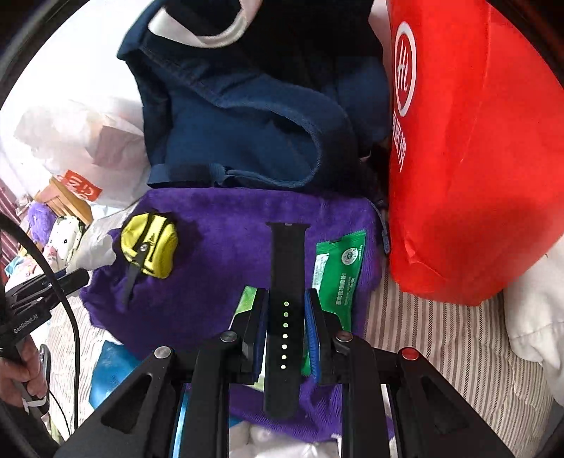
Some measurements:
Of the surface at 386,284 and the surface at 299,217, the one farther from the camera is the surface at 299,217.
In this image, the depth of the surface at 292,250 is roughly 13 centimeters.
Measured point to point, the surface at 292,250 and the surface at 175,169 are 22 centimeters apart.
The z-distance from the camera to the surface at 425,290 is 15 centimeters.
